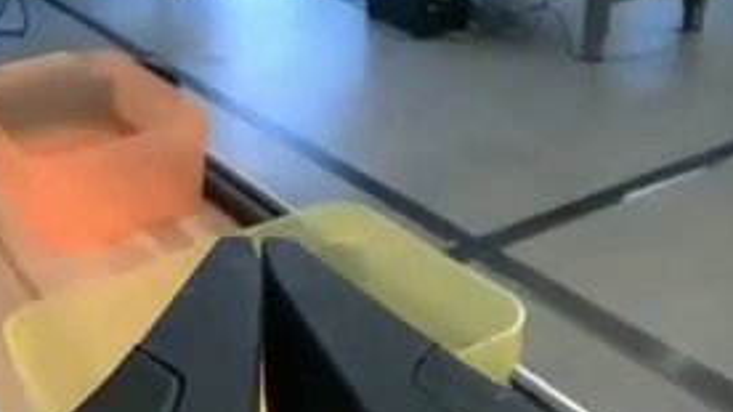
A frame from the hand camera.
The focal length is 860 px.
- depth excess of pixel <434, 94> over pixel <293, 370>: 291 centimeters
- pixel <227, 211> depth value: 56 centimeters
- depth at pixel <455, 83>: 310 centimeters
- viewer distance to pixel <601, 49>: 334 centimeters
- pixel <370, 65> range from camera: 327 centimeters
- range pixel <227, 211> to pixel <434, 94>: 249 centimeters
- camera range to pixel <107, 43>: 348 centimeters
